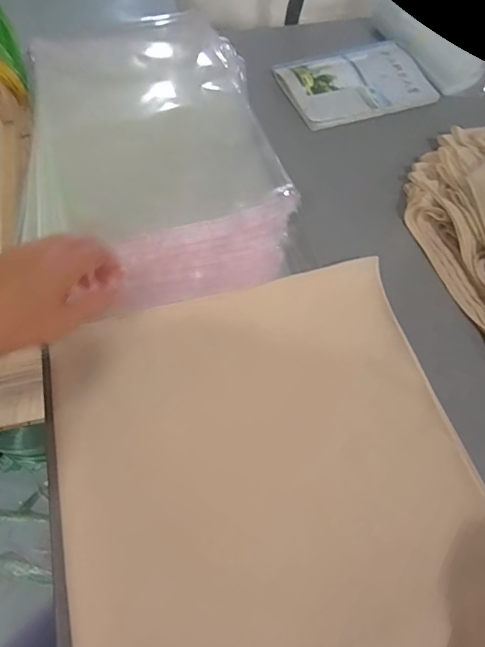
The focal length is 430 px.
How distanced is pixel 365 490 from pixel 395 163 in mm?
426

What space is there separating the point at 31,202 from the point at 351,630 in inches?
20.99

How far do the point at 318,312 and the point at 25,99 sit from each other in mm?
516

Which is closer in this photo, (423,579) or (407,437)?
(423,579)

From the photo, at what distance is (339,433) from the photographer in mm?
405

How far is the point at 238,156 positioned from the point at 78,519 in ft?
1.46

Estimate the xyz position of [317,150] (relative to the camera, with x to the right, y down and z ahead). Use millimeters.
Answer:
(100, -232, 579)

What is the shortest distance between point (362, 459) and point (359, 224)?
30.7 cm

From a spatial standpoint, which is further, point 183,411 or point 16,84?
point 16,84

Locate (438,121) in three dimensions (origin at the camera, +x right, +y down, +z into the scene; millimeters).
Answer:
(277, -284, 608)

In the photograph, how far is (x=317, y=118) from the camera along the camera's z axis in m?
0.59

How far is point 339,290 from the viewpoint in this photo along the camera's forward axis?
457mm

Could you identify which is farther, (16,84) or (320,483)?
(16,84)

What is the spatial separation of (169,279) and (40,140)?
0.27 metres

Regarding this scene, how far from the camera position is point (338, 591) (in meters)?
0.34

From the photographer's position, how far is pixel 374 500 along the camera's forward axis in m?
0.37

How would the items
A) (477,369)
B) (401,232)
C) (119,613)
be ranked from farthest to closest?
(401,232)
(477,369)
(119,613)

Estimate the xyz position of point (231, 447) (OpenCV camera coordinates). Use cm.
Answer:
(-1.0, 11.2, 38.8)

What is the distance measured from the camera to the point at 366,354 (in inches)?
17.20

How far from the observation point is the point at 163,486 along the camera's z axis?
362 mm

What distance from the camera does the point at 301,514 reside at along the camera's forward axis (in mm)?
369

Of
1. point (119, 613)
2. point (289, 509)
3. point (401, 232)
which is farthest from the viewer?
point (401, 232)

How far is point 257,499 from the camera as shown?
0.37m
